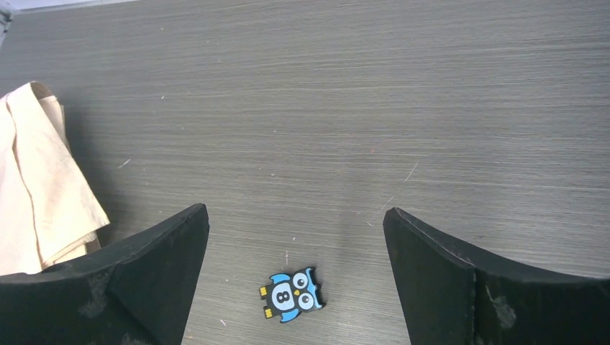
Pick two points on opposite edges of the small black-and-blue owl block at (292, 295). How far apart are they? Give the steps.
Real size ≈ 6.4 cm
Edges: (266, 302), (319, 288)
Apparent size = √((319 - 266)² + (302 - 288)²) = 55 px
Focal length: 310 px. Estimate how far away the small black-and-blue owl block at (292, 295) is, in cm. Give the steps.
Distance = focal length × real size / apparent size = 310 × 6.4 / 55 = 36.1 cm
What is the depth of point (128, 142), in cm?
50.2
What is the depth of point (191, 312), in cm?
39.9
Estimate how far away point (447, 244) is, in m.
0.095
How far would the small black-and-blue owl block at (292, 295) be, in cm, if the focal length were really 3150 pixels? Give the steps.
Distance = focal length × real size / apparent size = 3150 × 6.4 / 55 = 366.5 cm
